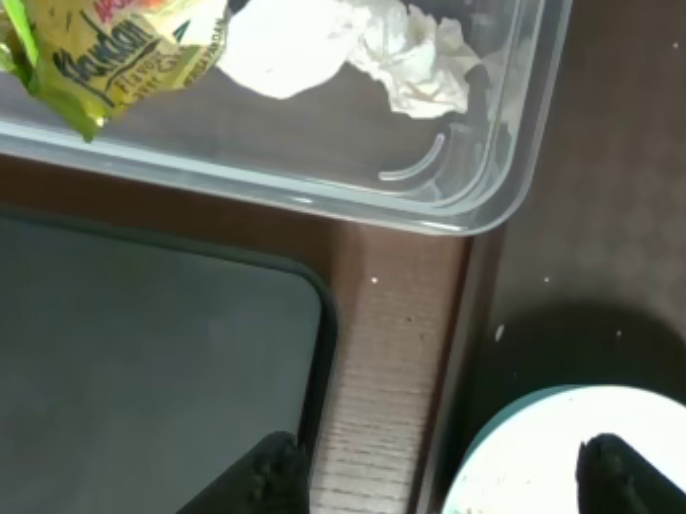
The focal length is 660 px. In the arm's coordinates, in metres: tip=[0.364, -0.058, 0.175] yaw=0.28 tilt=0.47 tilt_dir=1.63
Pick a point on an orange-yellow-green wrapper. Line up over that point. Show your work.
Orange-yellow-green wrapper: pixel (104, 33)
Where the gripper would land: (387, 315)
Error right in the picture ≈ -0.096 m
Error up in the picture ≈ 0.098 m
Picture right, in the arm's axes = (cos(yaw), sin(yaw)) = (cos(0.28), sin(0.28)) = (0.961, 0.276)
Picture up, in the arm's axes = (-sin(yaw), cos(yaw)) = (-0.276, 0.961)
Move = error right * picture right + error up * picture up = -0.096 * (0.961, 0.276) + 0.098 * (-0.276, 0.961) = (-0.119, 0.068) m
New position = tip + move = (0.364, -0.058) + (-0.119, 0.068) = (0.245, 0.010) m
Distance to move = sqrt((-0.119)^2 + 0.068^2) = 0.137 m
Lined up before the move (within 0.02 m)? 0.137 >= 0.02, so no
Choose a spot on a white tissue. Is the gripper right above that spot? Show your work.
White tissue: pixel (316, 25)
Where the gripper would land: (387, 315)
Error right in the picture ≈ -0.029 m
Error up in the picture ≈ 0.110 m
Picture right, in the arm's axes = (cos(yaw), sin(yaw)) = (cos(0.28), sin(0.28)) = (0.961, 0.276)
Picture up, in the arm's axes = (-sin(yaw), cos(yaw)) = (-0.276, 0.961)
Move = error right * picture right + error up * picture up = -0.029 * (0.961, 0.276) + 0.110 * (-0.276, 0.961) = (-0.058, 0.098) m
New position = tip + move = (0.364, -0.058) + (-0.058, 0.098) = (0.306, 0.040) m
Distance to move = sqrt((-0.058)^2 + 0.098^2) = 0.114 m
Lined up (within 0.02 m)? 0.114 >= 0.02, so no
